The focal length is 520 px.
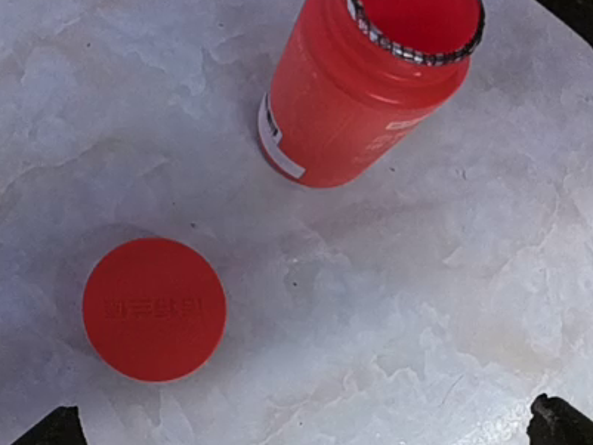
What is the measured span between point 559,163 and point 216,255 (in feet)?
0.605

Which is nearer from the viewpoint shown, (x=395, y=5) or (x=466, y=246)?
(x=395, y=5)

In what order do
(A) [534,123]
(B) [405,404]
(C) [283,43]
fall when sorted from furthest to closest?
(A) [534,123] → (C) [283,43] → (B) [405,404]

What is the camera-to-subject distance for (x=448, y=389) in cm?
21.4

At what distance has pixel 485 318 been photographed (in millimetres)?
225

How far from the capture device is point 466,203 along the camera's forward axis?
0.235 m

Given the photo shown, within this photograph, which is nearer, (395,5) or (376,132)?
(395,5)

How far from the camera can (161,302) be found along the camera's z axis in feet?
0.581

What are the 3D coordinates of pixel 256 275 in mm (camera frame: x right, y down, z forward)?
(-16, 21, 206)

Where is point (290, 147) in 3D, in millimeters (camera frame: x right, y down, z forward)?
(-2, -27, 189)

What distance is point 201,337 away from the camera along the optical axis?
0.587 ft

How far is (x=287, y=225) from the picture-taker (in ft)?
0.698

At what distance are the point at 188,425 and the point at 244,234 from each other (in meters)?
0.079

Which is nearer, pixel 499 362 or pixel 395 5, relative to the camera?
pixel 395 5

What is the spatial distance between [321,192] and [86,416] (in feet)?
0.431

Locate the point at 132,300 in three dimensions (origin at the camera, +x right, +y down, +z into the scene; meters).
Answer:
(-0.057, 0.028, 0.174)

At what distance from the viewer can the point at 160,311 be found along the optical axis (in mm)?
176

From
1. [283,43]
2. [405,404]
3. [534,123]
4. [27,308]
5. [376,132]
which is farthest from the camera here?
[534,123]

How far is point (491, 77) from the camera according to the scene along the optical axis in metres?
0.254

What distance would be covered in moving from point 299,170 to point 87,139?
0.087m

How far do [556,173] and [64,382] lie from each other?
0.252m

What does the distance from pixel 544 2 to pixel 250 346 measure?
157 mm

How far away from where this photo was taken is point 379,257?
0.219 metres
